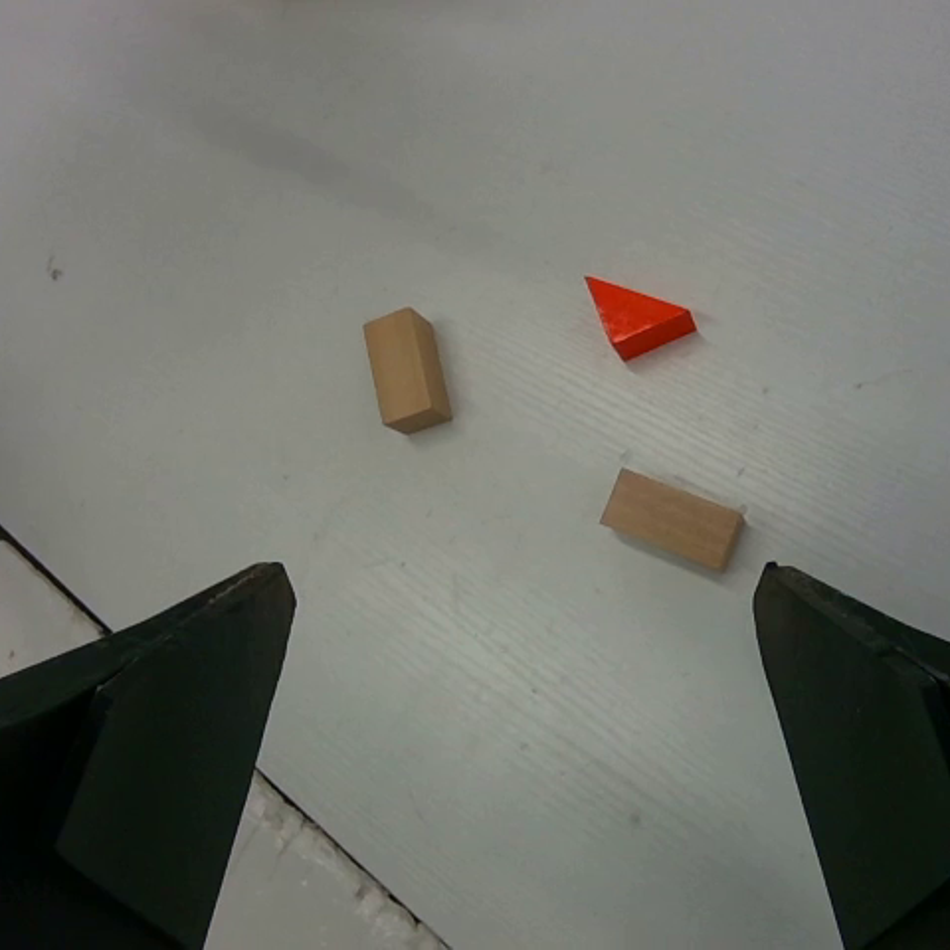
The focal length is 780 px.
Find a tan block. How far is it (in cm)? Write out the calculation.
Pixel: (402, 355)
Opposite edges: (393, 313), (420, 431)
Size in the image = sqrt((420 - 393)^2 + (431 - 313)^2) = 121 px
Physical size ≈ 5.4 cm
Distance from the camera = focal length * physical size / size in the image = 780 * 5.4 / 121 = 34.8 cm
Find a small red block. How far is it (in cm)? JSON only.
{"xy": [640, 321], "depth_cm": 31.5}
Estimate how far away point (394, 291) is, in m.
0.38
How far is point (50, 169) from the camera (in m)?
0.47
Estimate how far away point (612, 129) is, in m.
0.36
